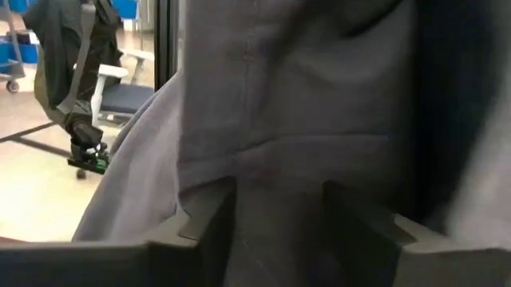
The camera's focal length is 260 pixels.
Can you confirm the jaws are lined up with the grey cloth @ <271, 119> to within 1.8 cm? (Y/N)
N
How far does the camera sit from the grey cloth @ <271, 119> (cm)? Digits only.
9.9
